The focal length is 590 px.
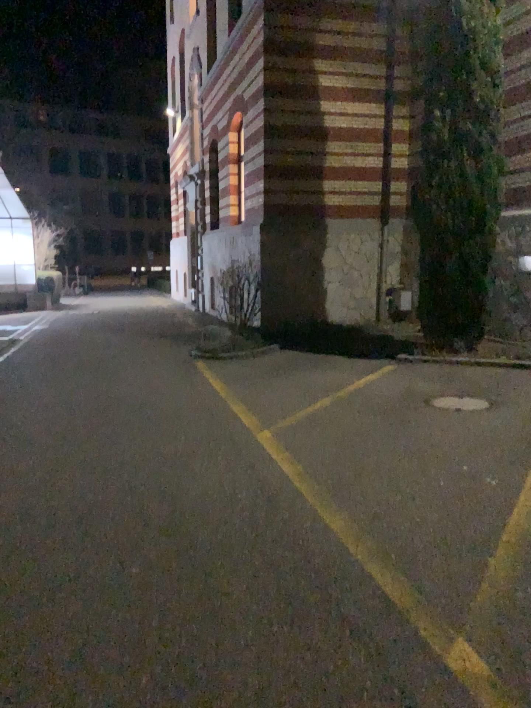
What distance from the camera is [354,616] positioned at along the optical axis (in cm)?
256

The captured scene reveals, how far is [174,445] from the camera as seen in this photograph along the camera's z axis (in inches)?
195

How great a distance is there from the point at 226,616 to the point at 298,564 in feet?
1.84

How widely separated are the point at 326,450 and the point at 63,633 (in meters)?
2.68

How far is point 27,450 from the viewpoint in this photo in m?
4.90

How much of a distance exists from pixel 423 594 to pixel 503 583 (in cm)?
40

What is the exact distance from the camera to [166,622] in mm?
2557

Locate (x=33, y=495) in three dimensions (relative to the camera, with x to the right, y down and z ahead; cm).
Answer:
(-158, 101, 402)

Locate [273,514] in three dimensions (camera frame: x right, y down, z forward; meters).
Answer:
(0.06, 1.04, 3.63)

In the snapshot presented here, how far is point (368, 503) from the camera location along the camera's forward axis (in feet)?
12.3

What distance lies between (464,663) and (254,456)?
8.57ft

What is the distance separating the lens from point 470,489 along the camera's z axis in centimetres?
390

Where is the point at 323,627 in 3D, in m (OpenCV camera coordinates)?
(0.25, 1.19, 2.49)

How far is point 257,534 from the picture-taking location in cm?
338

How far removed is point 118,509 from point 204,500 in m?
0.55

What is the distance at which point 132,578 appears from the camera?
2.93m

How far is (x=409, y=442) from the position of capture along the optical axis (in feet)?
16.1
